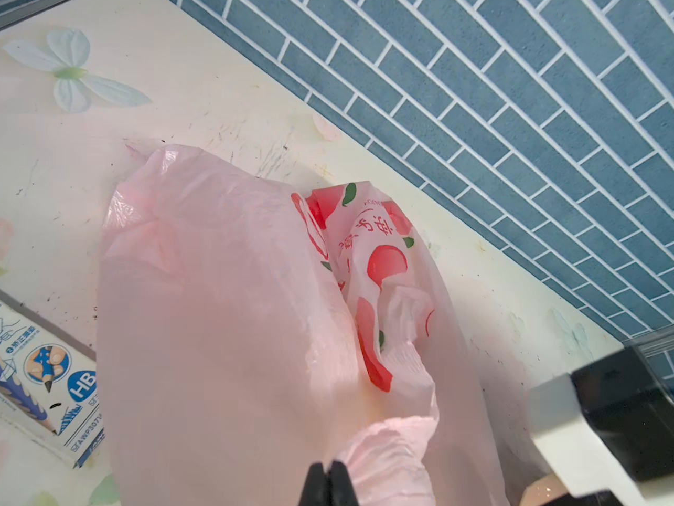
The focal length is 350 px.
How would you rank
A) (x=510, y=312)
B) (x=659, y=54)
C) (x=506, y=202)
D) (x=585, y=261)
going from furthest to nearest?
(x=585, y=261), (x=506, y=202), (x=510, y=312), (x=659, y=54)

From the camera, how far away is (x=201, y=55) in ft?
1.543

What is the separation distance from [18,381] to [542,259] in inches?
30.92

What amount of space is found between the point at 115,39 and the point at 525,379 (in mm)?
668

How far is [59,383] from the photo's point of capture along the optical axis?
0.205m

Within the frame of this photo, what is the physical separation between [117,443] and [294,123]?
1.378ft

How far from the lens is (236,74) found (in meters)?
0.494

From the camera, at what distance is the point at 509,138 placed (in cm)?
56.2

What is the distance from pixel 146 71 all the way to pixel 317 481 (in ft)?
1.480

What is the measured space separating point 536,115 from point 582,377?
1.633 feet

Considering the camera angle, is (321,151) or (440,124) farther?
(440,124)

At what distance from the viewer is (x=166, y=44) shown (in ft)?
1.452

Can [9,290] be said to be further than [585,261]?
No

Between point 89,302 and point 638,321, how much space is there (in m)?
0.998

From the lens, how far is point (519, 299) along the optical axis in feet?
2.056

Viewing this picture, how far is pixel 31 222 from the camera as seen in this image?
255 millimetres

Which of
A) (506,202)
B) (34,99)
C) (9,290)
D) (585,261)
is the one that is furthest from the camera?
(585,261)

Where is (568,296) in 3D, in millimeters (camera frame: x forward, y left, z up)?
(768, -497, -89)

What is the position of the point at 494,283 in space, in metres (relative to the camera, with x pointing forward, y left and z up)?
(0.608, -0.269, -0.051)

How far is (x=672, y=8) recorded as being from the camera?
0.427 meters

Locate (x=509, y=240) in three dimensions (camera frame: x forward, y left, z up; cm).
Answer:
(69.5, -33.3, 2.1)

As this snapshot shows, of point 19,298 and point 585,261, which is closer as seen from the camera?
point 19,298

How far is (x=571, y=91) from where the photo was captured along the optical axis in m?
0.505
